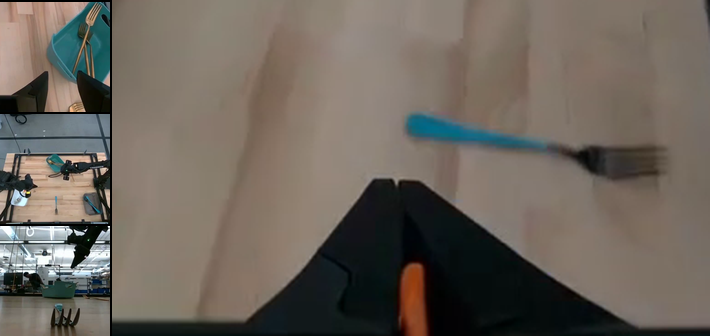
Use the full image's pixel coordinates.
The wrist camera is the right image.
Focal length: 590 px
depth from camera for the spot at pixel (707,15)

From where the picture was taken, the spot at pixel (707,15) is about 50.2 centimeters away.

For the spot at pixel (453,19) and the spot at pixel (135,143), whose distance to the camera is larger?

When the spot at pixel (453,19) and the spot at pixel (135,143) are compared by camera distance, the farther is the spot at pixel (453,19).

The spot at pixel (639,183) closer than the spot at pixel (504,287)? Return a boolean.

false

